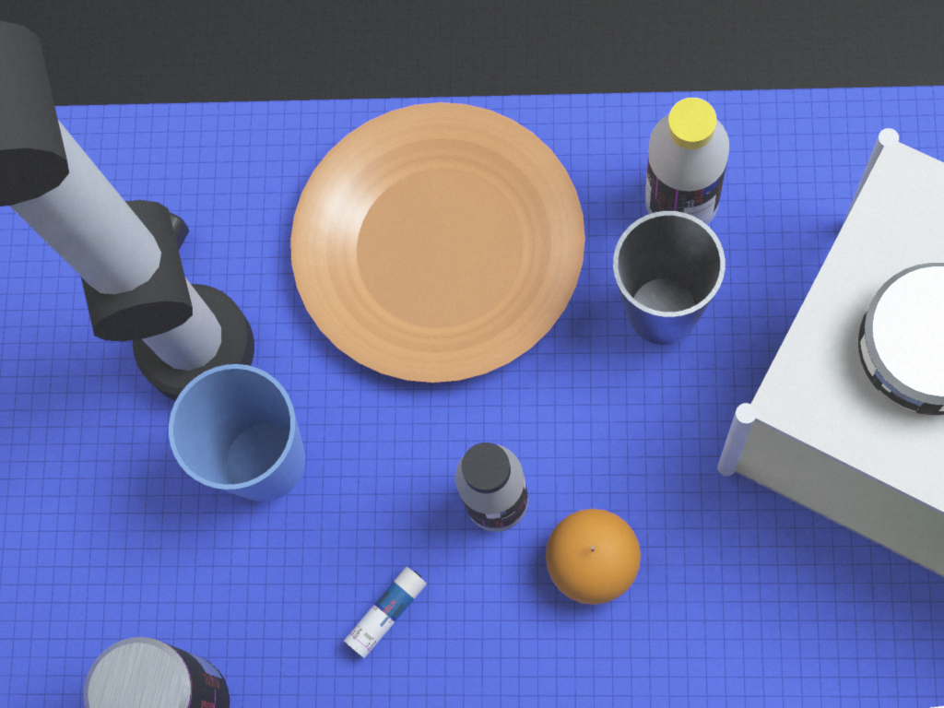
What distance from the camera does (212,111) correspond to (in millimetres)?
1254

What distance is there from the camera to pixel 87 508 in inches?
46.52

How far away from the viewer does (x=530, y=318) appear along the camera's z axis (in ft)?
3.864

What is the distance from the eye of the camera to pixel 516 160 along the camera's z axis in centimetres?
121.2

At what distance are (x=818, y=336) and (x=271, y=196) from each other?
1.410 ft

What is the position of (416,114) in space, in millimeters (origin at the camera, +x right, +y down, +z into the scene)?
(-40, -172, 1219)

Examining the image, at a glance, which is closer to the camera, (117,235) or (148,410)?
(117,235)

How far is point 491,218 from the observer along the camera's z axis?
3.976 ft

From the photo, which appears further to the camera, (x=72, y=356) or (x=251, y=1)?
(x=251, y=1)

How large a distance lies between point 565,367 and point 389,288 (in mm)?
138

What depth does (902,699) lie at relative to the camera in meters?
1.107

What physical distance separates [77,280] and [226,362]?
0.473ft

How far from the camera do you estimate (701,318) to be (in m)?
1.185

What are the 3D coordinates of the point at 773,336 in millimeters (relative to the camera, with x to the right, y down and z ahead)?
(210, -12, 1178)

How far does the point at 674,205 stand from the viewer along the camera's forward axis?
1.149 meters

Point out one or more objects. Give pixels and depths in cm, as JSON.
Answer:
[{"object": "bottle", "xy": [687, 161], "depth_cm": 109.2}, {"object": "cup", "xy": [667, 274], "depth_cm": 118.3}]

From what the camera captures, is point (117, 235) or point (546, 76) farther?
point (546, 76)

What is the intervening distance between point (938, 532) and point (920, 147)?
0.277m
